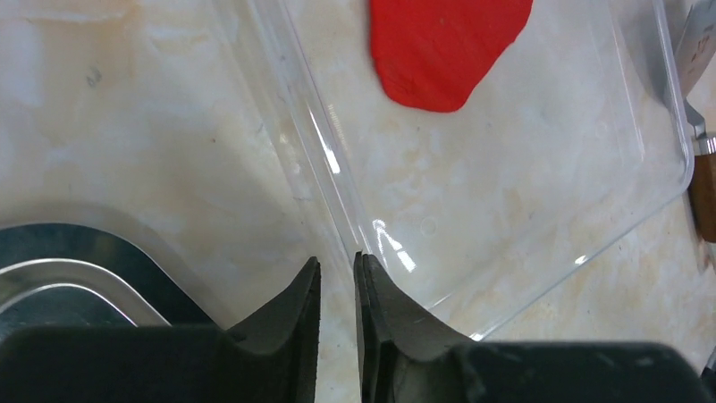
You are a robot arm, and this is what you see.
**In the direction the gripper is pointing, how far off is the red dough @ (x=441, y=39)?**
Approx. 0.103 m.

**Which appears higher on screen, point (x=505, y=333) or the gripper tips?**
The gripper tips.

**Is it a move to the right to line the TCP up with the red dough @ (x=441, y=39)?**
yep

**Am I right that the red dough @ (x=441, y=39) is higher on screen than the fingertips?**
Yep.

